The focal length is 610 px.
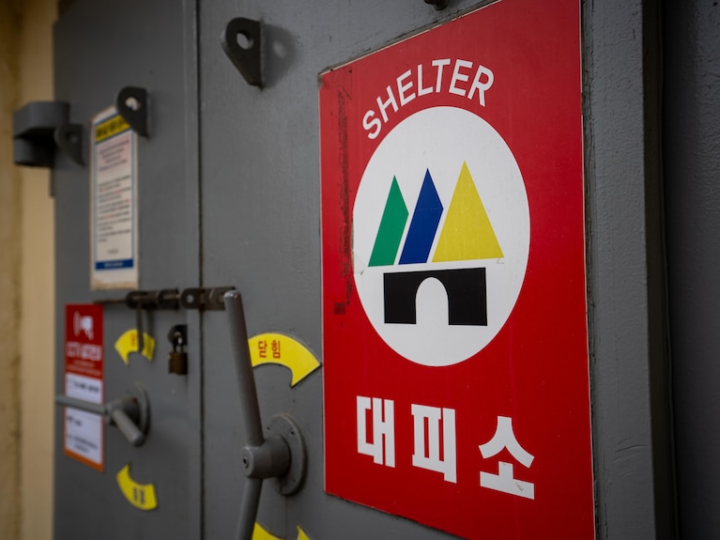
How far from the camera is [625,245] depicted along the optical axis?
515mm

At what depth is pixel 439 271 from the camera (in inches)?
25.9

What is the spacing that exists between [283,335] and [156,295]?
1.21 ft

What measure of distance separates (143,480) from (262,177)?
0.68 m

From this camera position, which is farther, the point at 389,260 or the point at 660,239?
the point at 389,260

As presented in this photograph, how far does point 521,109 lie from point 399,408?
1.15ft

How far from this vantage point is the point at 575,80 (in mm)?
550

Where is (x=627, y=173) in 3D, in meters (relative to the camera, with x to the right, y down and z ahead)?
(0.23, -0.08, 0.51)

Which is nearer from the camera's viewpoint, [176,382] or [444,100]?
[444,100]

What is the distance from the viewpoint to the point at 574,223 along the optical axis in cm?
55

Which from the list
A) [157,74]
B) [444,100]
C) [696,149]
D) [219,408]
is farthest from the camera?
[157,74]

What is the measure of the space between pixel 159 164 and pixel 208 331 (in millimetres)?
362

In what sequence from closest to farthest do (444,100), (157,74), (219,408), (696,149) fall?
(696,149) < (444,100) < (219,408) < (157,74)

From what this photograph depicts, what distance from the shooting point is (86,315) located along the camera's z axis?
1.41 m

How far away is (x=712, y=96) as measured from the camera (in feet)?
1.65

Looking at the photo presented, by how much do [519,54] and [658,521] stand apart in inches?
17.1

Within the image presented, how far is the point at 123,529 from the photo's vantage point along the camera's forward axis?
1257 mm

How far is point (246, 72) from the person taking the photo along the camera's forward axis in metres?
0.89

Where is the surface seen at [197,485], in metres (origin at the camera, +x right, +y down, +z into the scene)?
(-0.27, 0.35, 1.02)

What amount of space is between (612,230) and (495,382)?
190 millimetres

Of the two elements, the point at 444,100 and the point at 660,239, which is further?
the point at 444,100

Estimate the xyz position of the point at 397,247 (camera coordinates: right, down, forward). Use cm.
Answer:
(4, -3, 70)

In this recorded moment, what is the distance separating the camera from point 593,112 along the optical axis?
0.54 metres
